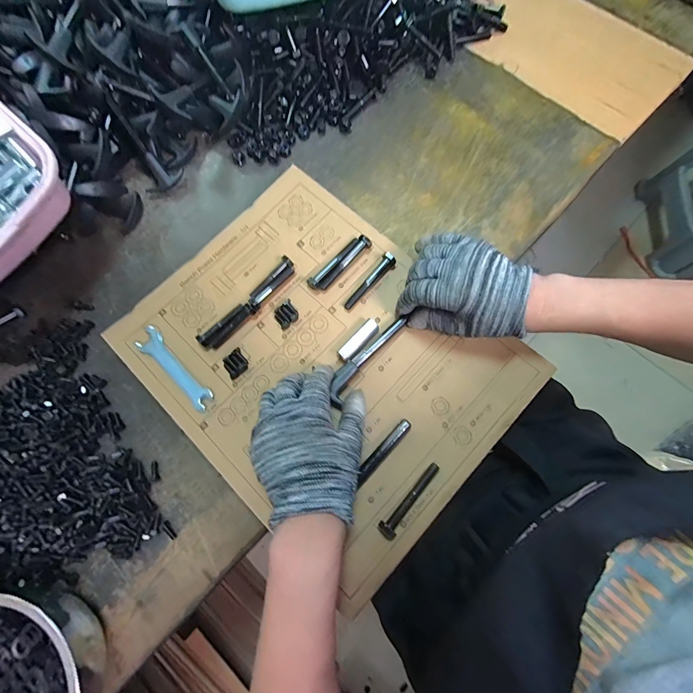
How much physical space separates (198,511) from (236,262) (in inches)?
10.81

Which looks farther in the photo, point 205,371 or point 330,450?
point 205,371

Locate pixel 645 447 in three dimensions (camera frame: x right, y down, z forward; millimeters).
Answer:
(1045, 352, 1177)

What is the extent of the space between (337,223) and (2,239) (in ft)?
1.086

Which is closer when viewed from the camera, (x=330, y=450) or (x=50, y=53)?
(x=330, y=450)

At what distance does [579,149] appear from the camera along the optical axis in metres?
0.436

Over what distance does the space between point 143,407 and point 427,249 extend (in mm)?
357

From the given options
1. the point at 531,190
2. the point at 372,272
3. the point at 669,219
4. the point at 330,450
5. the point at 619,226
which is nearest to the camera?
the point at 330,450

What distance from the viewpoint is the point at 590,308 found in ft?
0.932

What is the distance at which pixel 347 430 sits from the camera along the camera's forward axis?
0.938 feet

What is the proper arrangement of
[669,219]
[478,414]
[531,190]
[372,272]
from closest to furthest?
[478,414], [372,272], [531,190], [669,219]

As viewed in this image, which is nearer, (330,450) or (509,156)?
(330,450)

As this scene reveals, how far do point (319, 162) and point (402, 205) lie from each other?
5.16 inches

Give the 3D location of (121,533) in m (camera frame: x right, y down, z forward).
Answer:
(-0.230, 0.191, 0.344)

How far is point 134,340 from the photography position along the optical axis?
370 mm

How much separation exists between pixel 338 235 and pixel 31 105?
379 millimetres

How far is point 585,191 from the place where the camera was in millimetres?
1246

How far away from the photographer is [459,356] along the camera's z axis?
34.4cm

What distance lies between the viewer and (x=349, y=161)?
1.489 ft

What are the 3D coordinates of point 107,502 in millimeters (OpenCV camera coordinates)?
(-246, 160, 346)

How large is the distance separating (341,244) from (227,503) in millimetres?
309

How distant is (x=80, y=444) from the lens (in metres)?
0.364

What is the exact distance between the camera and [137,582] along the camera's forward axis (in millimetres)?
338
